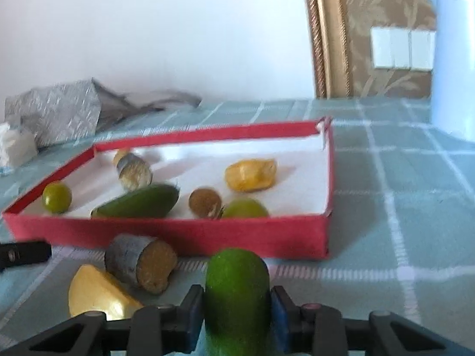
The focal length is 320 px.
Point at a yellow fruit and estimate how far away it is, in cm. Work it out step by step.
Location: (249, 174)
Edge pixels: (225, 175), (275, 175)
Apparent size = 275 − 225 = 50 px
Actual size ≈ 4.6 cm
Depth = focal length × actual size / apparent size = 320 × 4.6 / 50 = 29.4 cm
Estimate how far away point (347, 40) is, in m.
0.581
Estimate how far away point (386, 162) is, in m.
0.317
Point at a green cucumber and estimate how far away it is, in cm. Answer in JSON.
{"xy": [149, 202], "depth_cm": 25.7}
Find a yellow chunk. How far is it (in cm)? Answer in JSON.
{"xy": [94, 289], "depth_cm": 17.2}
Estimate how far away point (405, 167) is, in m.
0.301
